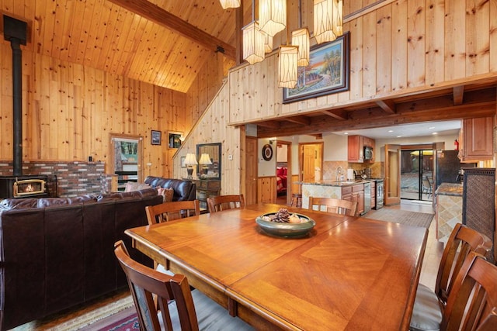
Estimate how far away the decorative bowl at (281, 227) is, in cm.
141.7
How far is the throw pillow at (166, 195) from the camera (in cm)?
345.0
